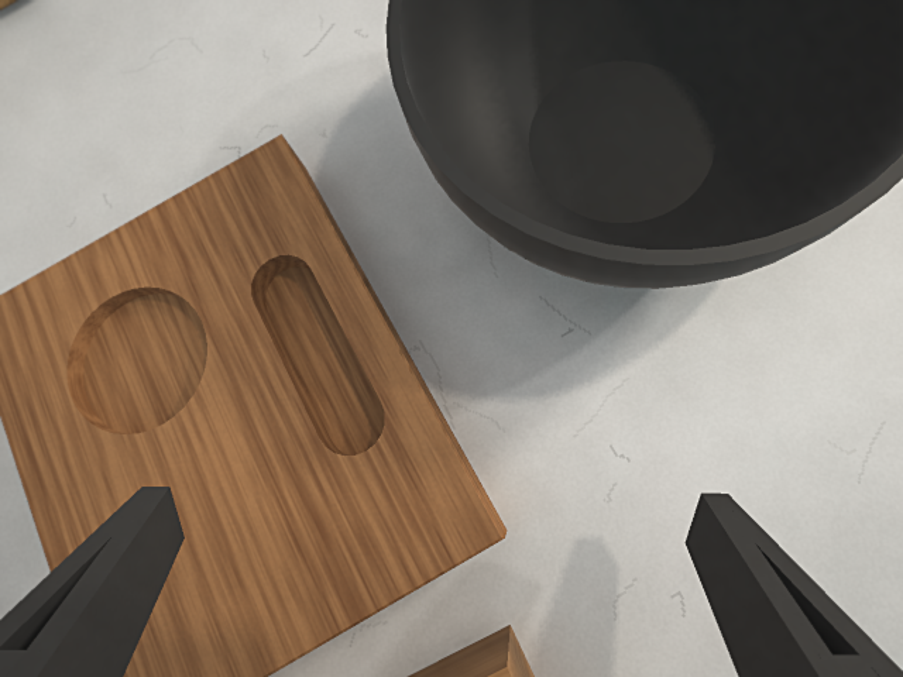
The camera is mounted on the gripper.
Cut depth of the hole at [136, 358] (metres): 0.005
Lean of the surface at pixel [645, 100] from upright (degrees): 90
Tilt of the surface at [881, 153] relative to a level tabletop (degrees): 83
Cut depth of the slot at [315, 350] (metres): 0.007
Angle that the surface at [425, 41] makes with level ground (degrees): 77
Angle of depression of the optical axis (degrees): 75
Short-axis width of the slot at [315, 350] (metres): 0.014
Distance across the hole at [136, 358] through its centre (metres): 0.032
